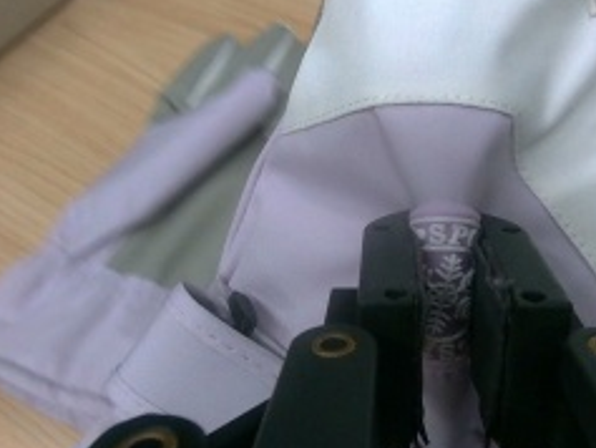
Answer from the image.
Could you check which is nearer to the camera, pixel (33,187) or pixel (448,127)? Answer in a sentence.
Pixel (448,127) sits closer.
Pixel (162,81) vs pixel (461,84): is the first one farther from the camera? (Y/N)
Y.
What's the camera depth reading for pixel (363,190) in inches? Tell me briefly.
About 4.3 inches.
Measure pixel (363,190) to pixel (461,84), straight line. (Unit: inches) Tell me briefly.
About 1.1 inches, straight-line.
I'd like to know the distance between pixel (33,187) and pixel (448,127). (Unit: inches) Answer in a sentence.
It comes to 12.3 inches.
